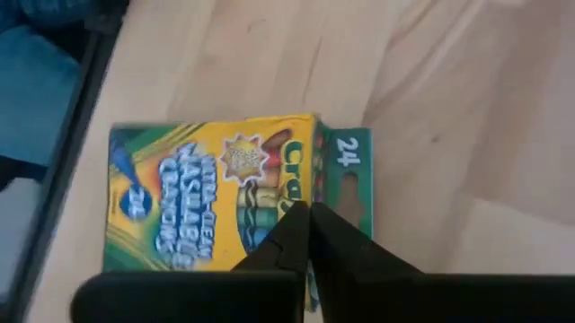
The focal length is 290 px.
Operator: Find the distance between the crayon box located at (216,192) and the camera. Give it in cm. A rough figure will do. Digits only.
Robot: 12
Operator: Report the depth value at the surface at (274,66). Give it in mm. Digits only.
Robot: 140
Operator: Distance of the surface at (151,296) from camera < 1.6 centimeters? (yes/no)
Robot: No.
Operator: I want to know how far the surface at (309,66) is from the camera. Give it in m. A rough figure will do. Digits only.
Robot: 0.13
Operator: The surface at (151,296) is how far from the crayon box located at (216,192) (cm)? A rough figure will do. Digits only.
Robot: 9
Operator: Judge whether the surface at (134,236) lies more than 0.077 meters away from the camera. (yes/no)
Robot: Yes.
